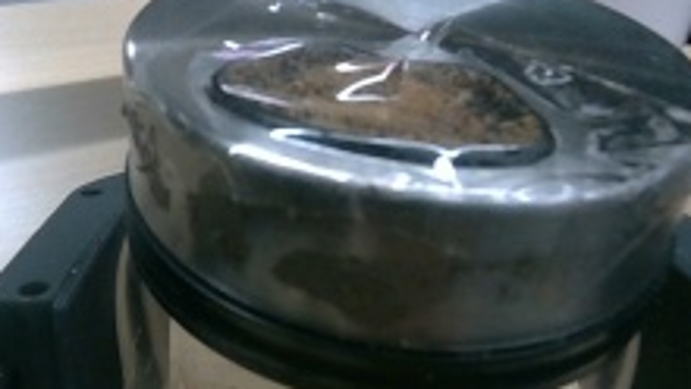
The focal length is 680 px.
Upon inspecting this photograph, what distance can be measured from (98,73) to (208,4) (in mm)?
428

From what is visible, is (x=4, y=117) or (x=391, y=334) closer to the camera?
(x=391, y=334)

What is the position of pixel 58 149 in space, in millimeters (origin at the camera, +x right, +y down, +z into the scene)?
(-165, -26, 379)

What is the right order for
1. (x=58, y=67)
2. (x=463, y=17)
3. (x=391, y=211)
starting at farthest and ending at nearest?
(x=58, y=67), (x=463, y=17), (x=391, y=211)

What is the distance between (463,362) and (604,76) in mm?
36

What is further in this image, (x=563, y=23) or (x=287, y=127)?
(x=563, y=23)

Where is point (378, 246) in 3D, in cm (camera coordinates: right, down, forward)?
(0.3, 0.4, 5.7)

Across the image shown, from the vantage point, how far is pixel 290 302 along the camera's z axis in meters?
0.06

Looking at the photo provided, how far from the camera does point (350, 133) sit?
6.1cm

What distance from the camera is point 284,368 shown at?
2.53 inches

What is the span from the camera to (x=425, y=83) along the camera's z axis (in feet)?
0.23

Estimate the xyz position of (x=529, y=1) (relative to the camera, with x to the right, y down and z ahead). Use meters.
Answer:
(0.025, -0.026, 0.093)

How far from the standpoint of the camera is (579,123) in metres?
0.07

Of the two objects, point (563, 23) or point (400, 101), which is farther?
point (563, 23)

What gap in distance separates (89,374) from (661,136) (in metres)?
0.07

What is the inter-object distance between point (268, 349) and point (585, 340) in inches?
1.20

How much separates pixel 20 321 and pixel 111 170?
1.024 feet

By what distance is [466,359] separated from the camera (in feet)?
0.21

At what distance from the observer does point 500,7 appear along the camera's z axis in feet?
0.30

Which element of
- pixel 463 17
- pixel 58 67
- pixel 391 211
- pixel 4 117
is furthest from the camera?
pixel 58 67

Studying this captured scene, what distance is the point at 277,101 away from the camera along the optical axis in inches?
2.54

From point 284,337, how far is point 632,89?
0.150 feet

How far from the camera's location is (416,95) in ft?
0.23
